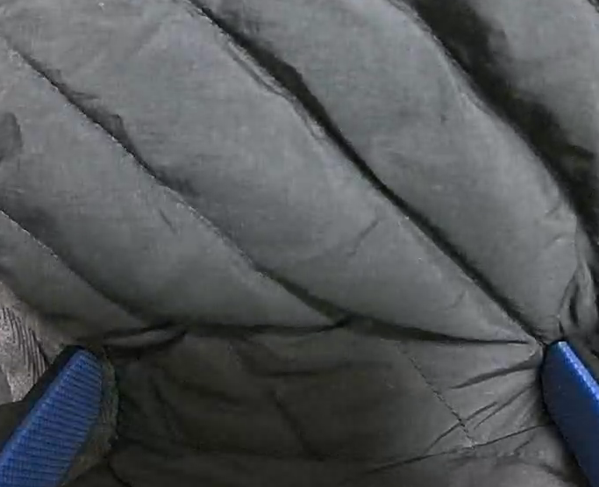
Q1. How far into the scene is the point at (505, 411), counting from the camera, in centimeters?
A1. about 9.4 centimeters

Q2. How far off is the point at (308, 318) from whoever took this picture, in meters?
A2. about 0.095 meters

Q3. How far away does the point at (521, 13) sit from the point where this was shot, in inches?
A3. about 3.3 inches

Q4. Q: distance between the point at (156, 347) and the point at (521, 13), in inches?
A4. about 3.6 inches

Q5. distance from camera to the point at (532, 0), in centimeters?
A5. about 8.3 centimeters

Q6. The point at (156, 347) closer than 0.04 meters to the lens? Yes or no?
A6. no

